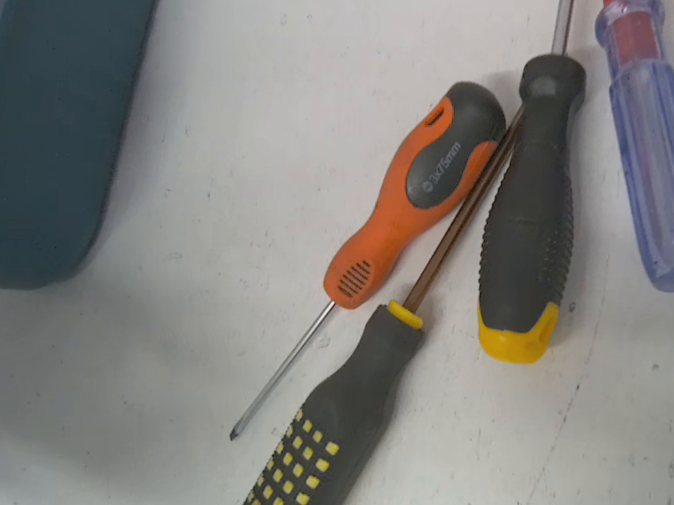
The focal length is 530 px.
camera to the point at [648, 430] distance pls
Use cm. 13.0
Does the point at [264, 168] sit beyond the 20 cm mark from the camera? yep
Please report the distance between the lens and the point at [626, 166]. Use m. 0.130
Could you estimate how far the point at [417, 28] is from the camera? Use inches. 8.1
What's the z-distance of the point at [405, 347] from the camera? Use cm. 17.0
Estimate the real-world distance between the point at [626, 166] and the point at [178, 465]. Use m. 0.202
